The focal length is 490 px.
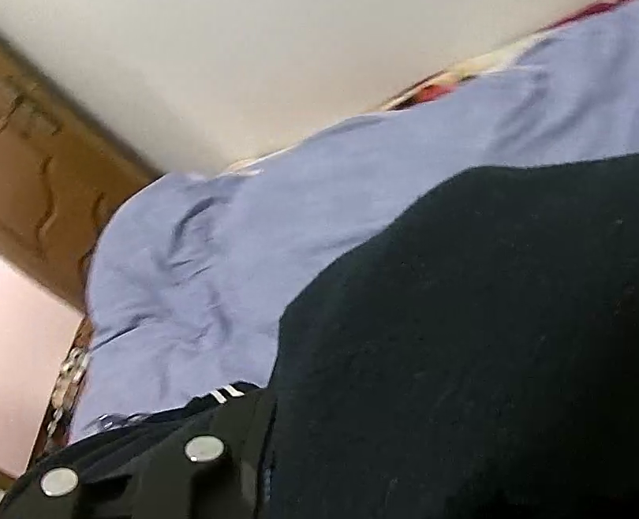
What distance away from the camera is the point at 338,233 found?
534 mm

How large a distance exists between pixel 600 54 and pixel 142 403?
2.612 feet

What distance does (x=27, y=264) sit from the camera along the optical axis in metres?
1.528

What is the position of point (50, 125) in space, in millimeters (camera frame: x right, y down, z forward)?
(-680, -324, 1050)

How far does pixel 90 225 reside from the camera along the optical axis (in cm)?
129.8

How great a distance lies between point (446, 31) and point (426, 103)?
1.120 ft

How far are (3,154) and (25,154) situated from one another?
0.092 metres

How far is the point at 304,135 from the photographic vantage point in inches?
41.85

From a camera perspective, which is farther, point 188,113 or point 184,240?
point 188,113

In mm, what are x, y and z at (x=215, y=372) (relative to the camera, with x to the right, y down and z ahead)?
(-148, 160, 664)

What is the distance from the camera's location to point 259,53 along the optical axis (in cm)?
90.9

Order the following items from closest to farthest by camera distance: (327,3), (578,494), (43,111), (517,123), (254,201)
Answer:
(578,494)
(517,123)
(254,201)
(327,3)
(43,111)

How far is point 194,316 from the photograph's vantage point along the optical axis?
787mm

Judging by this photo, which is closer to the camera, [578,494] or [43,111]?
[578,494]

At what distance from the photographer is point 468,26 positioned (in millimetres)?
776

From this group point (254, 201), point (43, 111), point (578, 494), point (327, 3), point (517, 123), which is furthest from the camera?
point (43, 111)

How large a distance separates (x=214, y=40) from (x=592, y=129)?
0.751m

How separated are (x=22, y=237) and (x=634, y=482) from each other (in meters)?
1.740

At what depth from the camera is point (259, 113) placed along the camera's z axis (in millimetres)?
1034

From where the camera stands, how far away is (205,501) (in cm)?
7.2

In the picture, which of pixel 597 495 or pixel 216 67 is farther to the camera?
pixel 216 67

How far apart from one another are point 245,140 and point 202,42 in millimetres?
268

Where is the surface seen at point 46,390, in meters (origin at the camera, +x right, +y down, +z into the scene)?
(-1.646, 0.791, 2.511)
